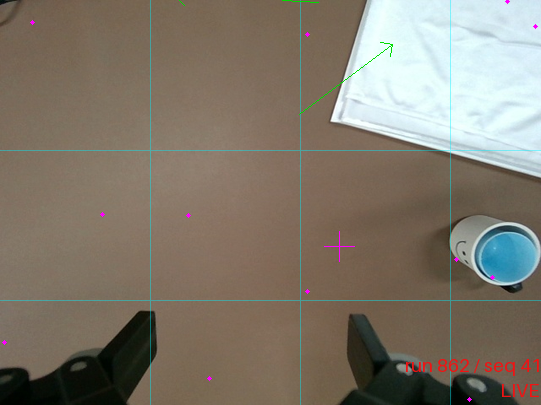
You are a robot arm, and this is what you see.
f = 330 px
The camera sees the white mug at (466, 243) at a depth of 502 mm.
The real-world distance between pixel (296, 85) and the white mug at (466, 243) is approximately 368 mm.
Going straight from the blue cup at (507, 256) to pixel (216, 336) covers 508 mm.
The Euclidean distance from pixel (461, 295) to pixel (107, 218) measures 654 mm.
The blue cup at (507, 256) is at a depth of 484 mm.
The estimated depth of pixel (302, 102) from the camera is 548 mm.
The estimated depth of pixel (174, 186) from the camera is 589 mm.
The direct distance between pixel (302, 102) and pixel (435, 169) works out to 249 mm.
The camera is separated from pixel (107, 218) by 609 mm.
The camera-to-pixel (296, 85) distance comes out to 545 mm.
